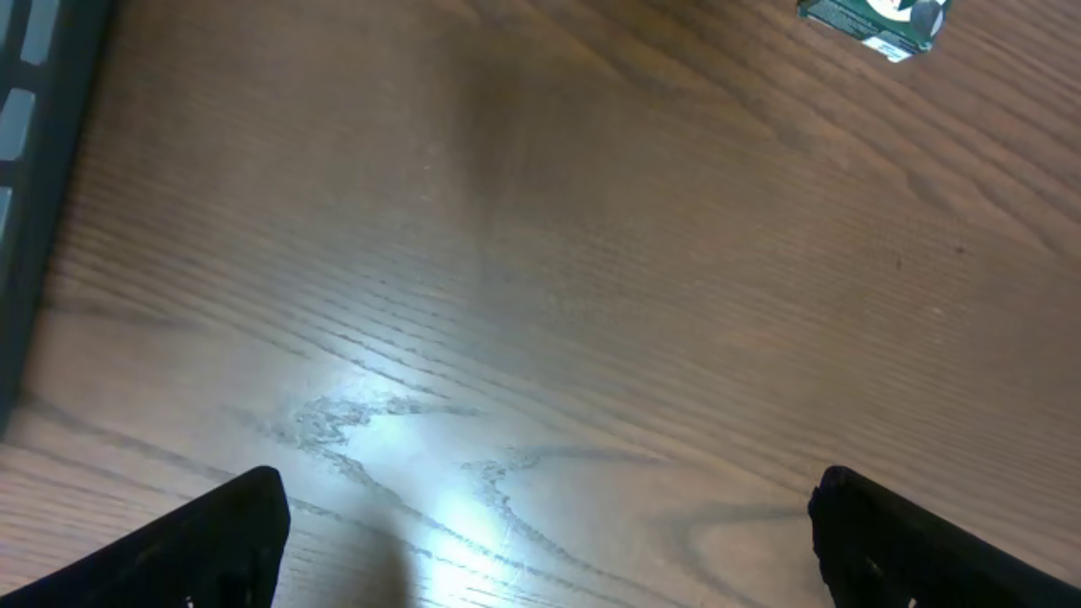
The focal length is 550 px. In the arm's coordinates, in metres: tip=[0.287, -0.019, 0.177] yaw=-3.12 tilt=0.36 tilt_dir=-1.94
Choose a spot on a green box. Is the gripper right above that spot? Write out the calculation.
Green box: pixel (896, 26)
Where the gripper would land: (488, 327)
Error right in the picture ≈ 0.190 m
Error up in the picture ≈ 0.147 m
Picture right, in the arm's axes = (cos(yaw), sin(yaw)) = (cos(-3.12), sin(-3.12)) = (-1.000, -0.022)
Picture up, in the arm's axes = (-sin(yaw), cos(yaw)) = (0.022, -1.000)
Move = error right × picture right + error up × picture up = 0.190 × (-1.000, -0.022) + 0.147 × (0.022, -1.000) = (-0.187, -0.151) m
Goal = tip + move = (0.287, -0.019) + (-0.187, -0.151) = (0.100, -0.170) m
Length of the move = √((-0.187)² + (-0.151)²) = 0.240 m
Lined up (within 0.02 m)? 0.240 ≥ 0.02, so no
